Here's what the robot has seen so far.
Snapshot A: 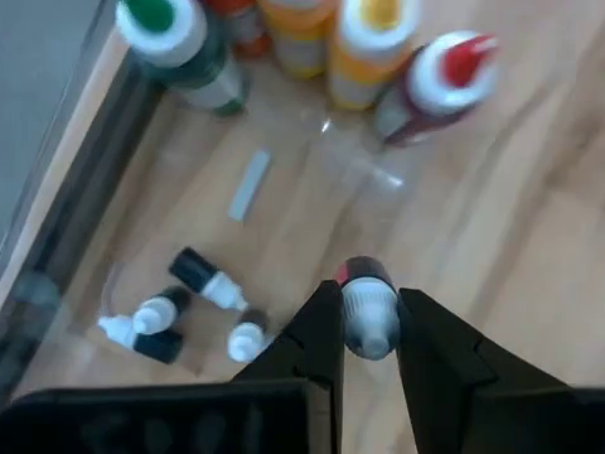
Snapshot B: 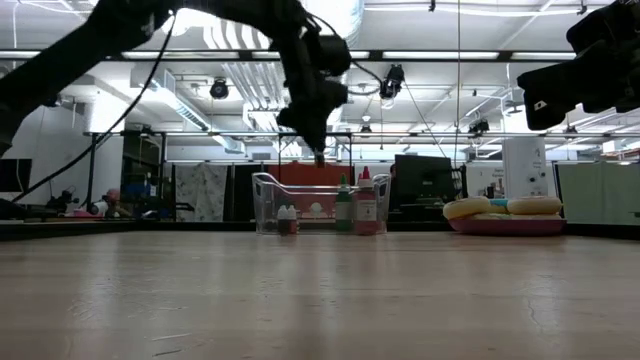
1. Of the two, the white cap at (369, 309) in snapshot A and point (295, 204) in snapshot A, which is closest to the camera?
the white cap at (369, 309) in snapshot A
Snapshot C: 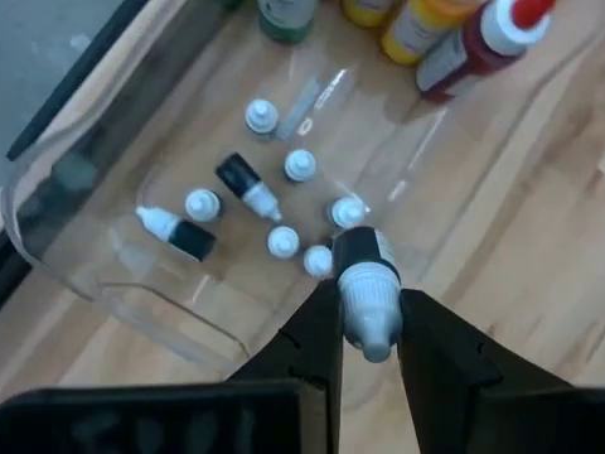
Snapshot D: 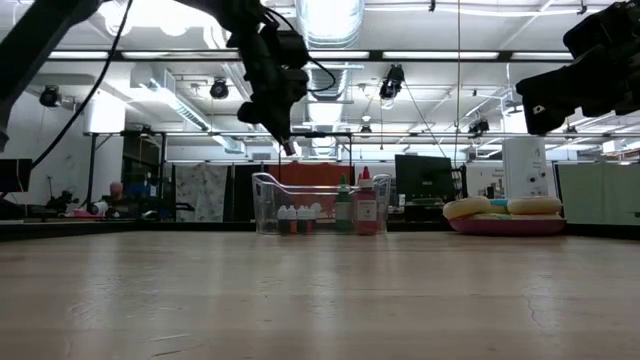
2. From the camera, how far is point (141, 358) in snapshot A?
263 mm
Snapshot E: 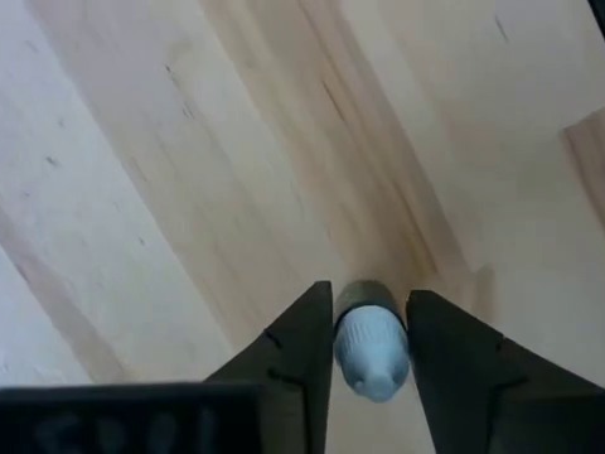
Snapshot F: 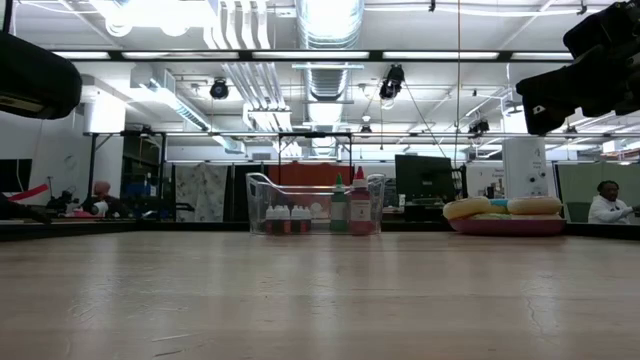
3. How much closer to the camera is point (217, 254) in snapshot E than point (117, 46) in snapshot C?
129 mm
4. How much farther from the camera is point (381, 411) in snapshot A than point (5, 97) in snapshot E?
133 mm
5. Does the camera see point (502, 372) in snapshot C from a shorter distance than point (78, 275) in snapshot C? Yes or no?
yes
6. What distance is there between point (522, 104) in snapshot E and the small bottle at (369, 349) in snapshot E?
86 mm
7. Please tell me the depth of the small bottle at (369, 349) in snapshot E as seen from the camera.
86 mm
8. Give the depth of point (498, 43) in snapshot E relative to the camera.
114 mm
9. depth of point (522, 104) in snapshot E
116 mm
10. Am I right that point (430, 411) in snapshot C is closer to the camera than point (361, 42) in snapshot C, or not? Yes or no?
yes
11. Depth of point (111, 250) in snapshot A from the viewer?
258 mm
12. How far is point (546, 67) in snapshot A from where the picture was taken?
238 mm
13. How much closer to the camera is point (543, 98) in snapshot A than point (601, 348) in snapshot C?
58 mm
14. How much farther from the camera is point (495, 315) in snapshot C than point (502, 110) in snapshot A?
48 mm
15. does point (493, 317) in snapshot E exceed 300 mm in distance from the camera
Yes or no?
no
